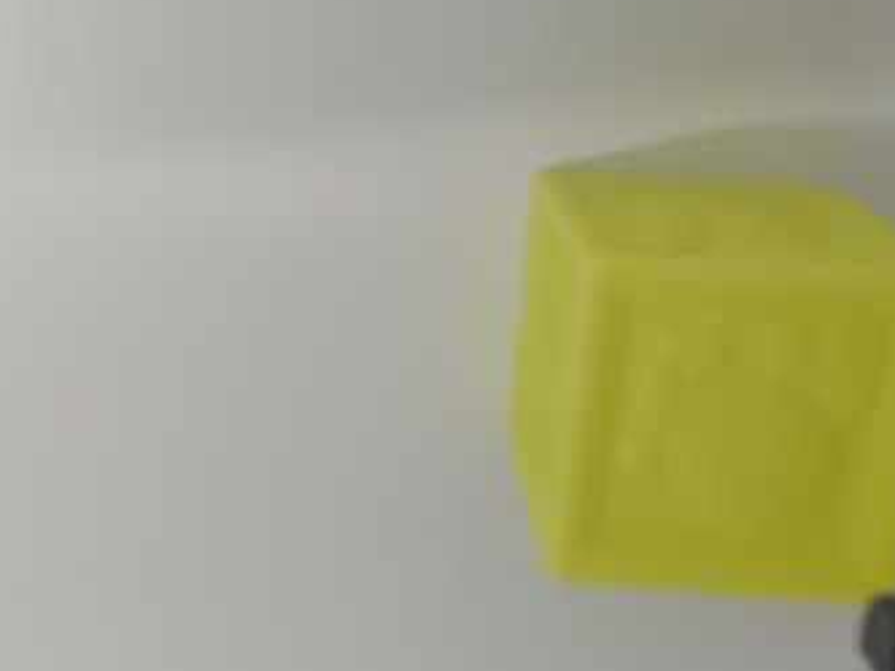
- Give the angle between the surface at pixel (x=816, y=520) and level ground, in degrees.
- 3 degrees.
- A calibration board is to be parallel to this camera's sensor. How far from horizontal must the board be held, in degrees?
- 20 degrees.
